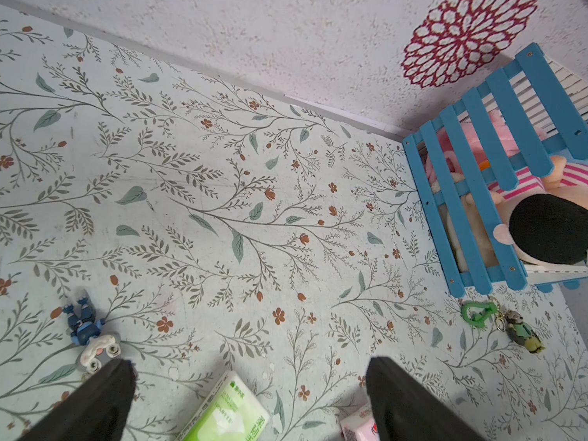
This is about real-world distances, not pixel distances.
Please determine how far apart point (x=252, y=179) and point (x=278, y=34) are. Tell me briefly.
221 millimetres
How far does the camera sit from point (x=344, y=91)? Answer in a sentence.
It's 519 millimetres away.
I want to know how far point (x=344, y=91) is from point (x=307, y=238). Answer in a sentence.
That's roughly 303 millimetres.
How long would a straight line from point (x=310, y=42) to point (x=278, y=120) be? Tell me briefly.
122 millimetres
